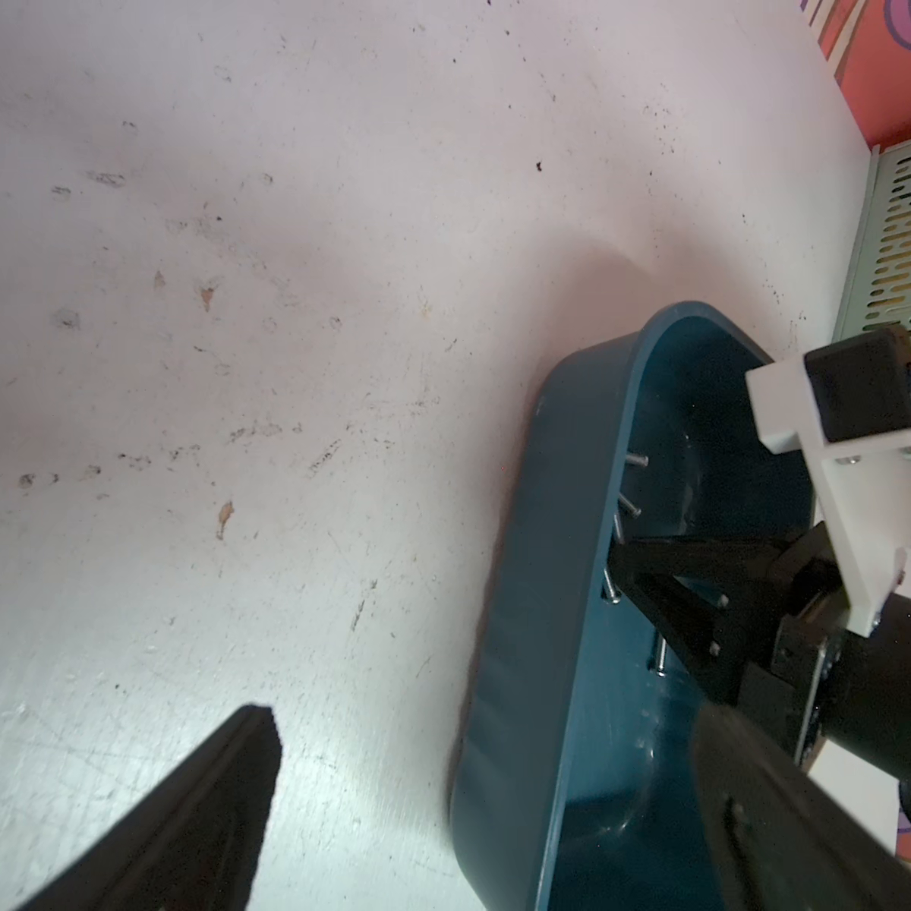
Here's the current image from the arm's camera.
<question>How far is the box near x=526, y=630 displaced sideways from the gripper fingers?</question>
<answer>Roughly 0.7 inches to the right.</answer>
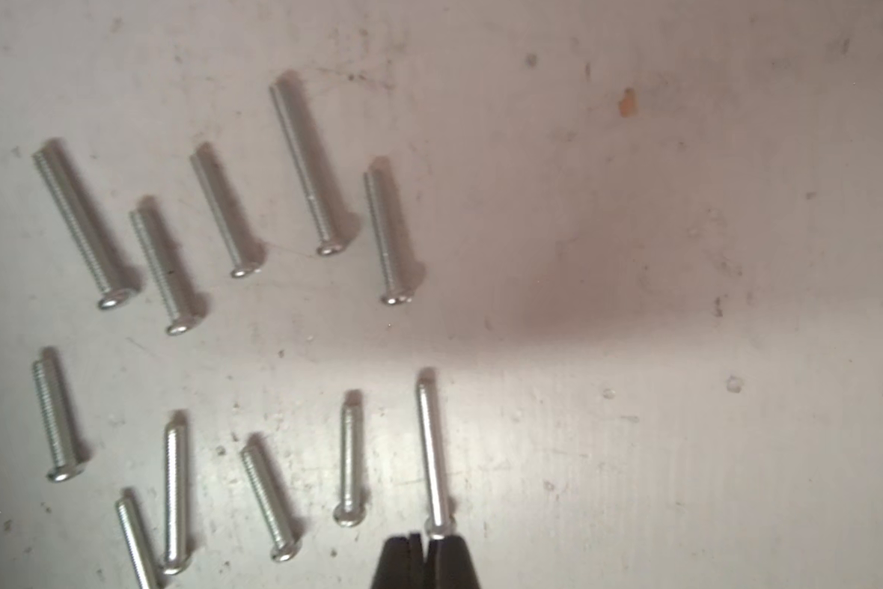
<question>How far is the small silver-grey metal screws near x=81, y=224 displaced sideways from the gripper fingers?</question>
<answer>Roughly 3.8 inches to the left.</answer>
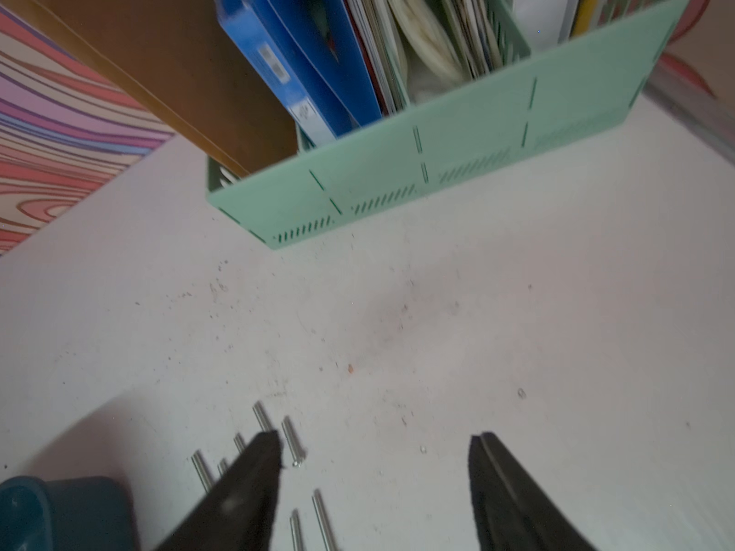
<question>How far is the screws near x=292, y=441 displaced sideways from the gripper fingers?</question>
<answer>Roughly 2.9 inches to the left.</answer>
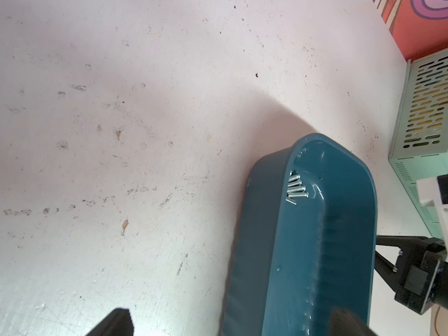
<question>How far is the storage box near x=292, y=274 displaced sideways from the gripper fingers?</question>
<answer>Roughly 3.0 inches to the right.</answer>
